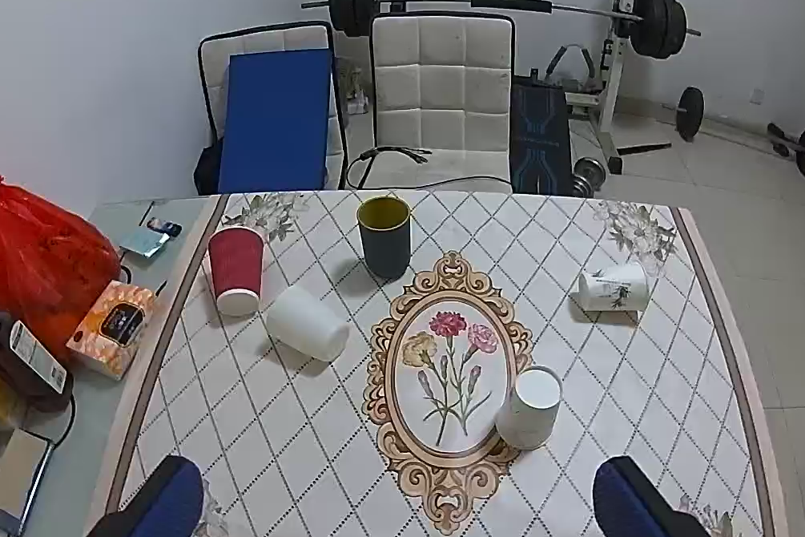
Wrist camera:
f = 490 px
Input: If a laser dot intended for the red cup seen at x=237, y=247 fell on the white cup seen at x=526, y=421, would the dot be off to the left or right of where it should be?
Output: right
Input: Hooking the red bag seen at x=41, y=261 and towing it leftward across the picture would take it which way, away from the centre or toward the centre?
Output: away from the centre
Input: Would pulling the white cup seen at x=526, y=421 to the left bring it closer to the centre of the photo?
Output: yes
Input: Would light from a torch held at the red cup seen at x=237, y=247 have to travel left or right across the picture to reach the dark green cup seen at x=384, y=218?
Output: right
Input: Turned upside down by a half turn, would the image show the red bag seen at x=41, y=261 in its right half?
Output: yes
